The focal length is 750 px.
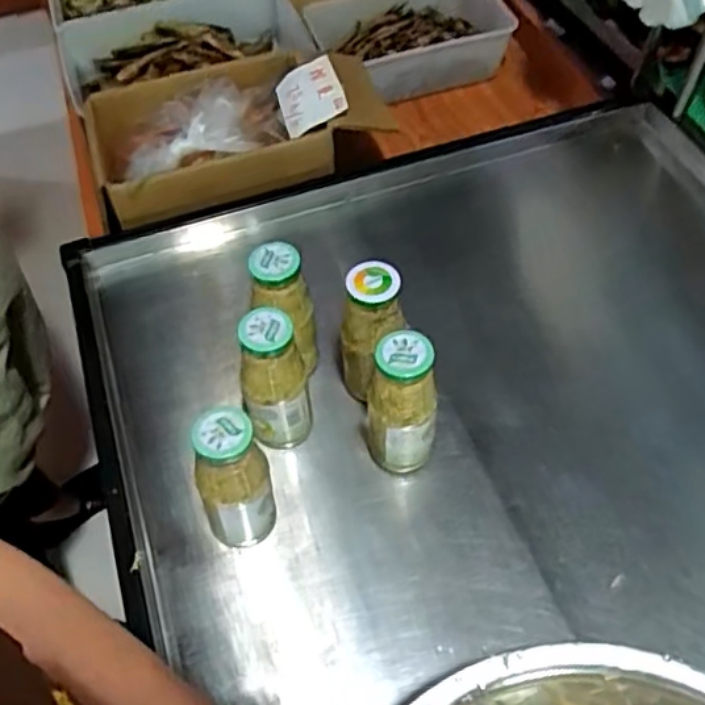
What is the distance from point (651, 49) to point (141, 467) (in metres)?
0.874

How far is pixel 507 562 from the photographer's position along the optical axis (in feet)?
2.328

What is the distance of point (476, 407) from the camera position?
807 millimetres

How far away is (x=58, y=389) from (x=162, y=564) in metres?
1.013

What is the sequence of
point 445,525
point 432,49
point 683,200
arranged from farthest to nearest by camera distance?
point 432,49 → point 683,200 → point 445,525

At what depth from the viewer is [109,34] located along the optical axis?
124.0 cm

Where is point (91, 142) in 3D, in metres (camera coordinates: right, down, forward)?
(-0.406, -0.326, 1.149)

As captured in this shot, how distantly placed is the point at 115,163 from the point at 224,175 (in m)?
0.307

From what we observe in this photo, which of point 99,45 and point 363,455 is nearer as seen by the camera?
point 363,455

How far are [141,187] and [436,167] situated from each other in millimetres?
388

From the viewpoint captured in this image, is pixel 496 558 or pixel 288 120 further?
pixel 288 120

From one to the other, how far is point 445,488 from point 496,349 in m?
0.192

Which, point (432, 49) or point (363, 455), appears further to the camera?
point (432, 49)

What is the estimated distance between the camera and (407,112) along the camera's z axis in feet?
4.320

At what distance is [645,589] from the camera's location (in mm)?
680

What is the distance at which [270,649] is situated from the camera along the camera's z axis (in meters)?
0.673

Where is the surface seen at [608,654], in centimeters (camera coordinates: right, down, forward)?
(18.4, 21.8, 54.5)

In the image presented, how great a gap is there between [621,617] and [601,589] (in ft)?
0.091

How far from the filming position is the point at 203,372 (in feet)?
2.831

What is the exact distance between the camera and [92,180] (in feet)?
4.008

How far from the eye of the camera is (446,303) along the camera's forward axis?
898mm

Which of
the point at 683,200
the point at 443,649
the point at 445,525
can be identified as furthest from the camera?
the point at 683,200

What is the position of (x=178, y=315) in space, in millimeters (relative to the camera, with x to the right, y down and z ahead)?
(-213, -46, 906)
